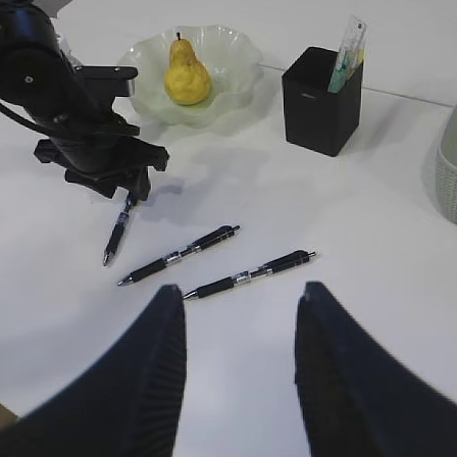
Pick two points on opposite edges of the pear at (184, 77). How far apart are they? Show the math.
Physical size ≈ 7.8 cm
Opposite edges: (169, 53), (199, 101)
Apparent size = sqrt((199 - 169)^2 + (101 - 53)^2) = 57 px
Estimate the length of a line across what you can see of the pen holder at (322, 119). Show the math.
Physical size ≈ 12.7 cm
Opposite edges: (317, 151), (324, 48)
Apparent size = sqrt((324 - 317)^2 + (151 - 48)^2) = 103 px
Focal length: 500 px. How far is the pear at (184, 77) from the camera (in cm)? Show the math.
Depth = focal length * physical size / apparent size = 500 * 7.8 / 57 = 68.4 cm
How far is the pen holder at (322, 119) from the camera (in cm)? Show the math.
Depth = focal length * physical size / apparent size = 500 * 12.7 / 103 = 61.7 cm
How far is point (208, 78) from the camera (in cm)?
73.2
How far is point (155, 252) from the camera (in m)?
0.572
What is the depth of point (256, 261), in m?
0.545
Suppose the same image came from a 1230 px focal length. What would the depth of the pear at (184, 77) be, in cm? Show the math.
Depth = focal length * physical size / apparent size = 1230 * 7.8 / 57 = 168.3 cm
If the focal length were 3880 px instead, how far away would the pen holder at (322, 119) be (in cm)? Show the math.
Depth = focal length * physical size / apparent size = 3880 * 12.7 / 103 = 478.4 cm
